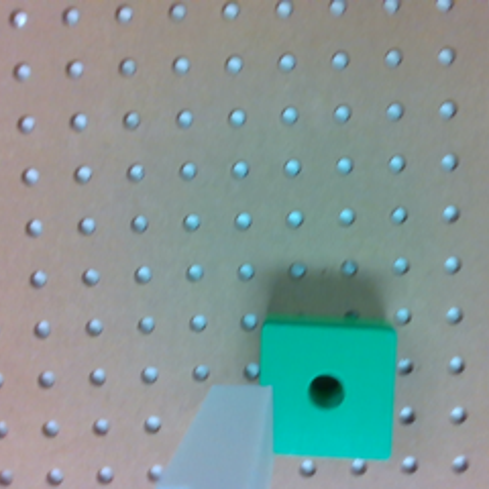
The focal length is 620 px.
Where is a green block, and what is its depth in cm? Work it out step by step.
Pixel: (329, 367)
Edge pixels: (324, 454), (330, 318)
Apparent span = sqrt((330 - 324)^2 + (454 - 318)^2) = 136 px
Real span ≈ 6.0 cm
Distance = focal length * real span / apparent span = 620 * 6.0 / 136 = 27.4 cm
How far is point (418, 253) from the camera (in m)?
0.30
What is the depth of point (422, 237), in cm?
30.4
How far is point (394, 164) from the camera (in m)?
0.30
